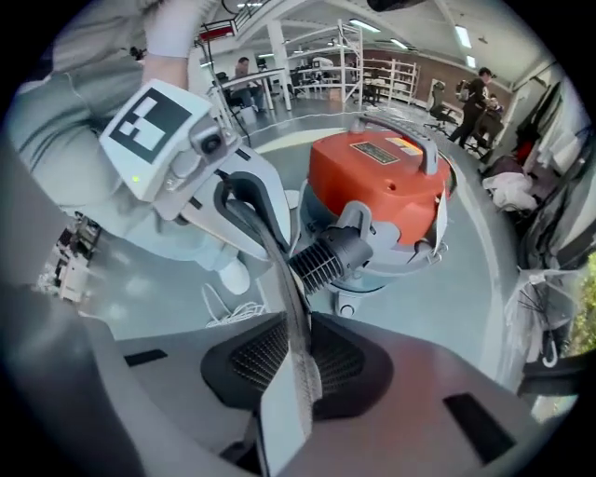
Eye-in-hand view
> Locate the vacuum cleaner and estimate the distance from the camera (cm).
(382, 176), 12.7 cm
> What depth does the camera see the spot at pixel (277, 151) at, in cm? Tell me briefly.
The spot at pixel (277, 151) appears at a camera distance of 101.0 cm.
> depth of the spot at pixel (419, 293)
Use cm. Tell me briefly.
The spot at pixel (419, 293) appears at a camera distance of 39.5 cm.
